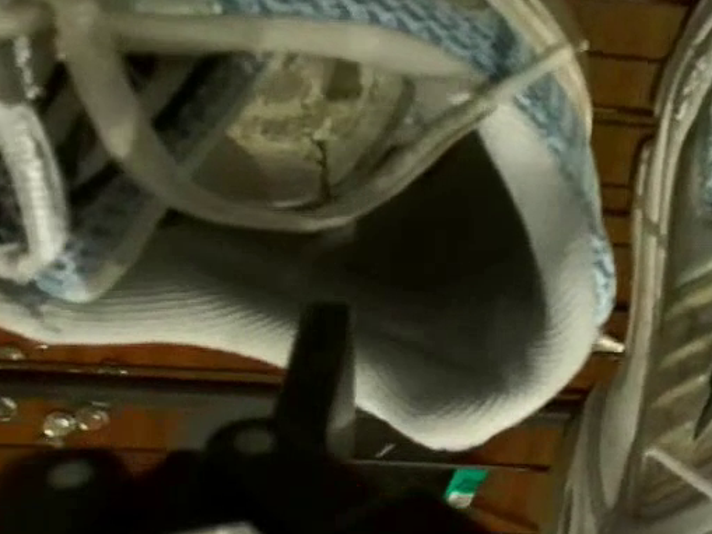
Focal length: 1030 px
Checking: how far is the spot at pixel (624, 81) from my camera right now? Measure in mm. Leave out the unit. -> 582
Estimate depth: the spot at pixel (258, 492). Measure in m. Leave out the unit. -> 0.108
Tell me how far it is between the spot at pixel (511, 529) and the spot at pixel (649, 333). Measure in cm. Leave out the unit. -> 50.8
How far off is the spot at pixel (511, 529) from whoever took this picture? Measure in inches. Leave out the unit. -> 29.1
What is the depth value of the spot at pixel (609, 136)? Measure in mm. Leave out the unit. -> 595
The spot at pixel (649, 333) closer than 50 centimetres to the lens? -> yes
